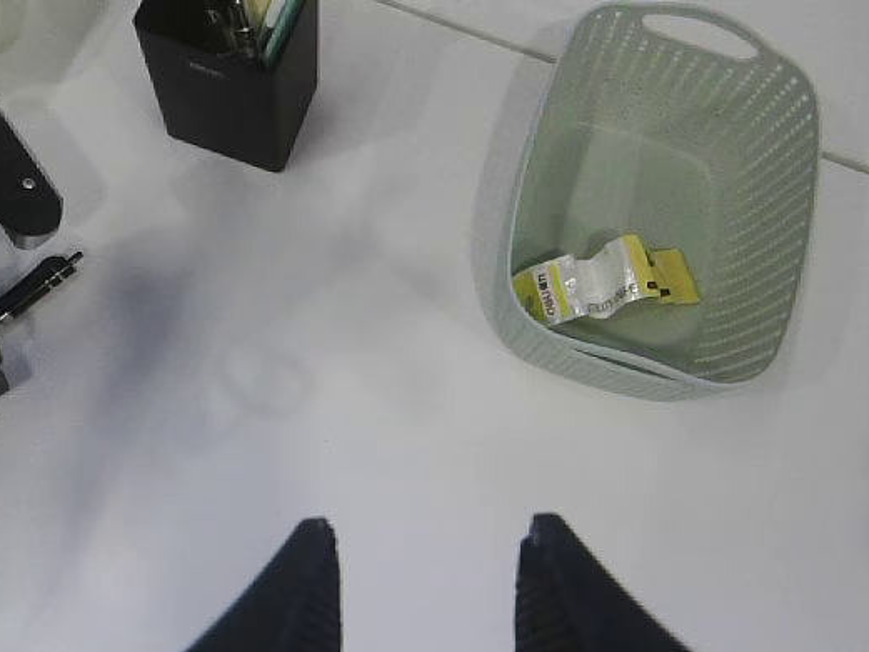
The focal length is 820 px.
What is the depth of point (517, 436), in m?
0.480
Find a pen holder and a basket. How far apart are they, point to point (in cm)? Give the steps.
Pen holder: pixel (236, 107), depth ≈ 44.7 cm
Basket: pixel (666, 140), depth ≈ 53.9 cm
Offset in the image plane ≈ 26.0 cm
Depth offset = 53.9 − 44.7 = 9.2 cm
Total distance = √(offset in the image plane² + depth offset²) = √(26.0² + 9.2²) = 27.6 cm
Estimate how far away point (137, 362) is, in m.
0.466
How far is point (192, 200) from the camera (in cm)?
49.7
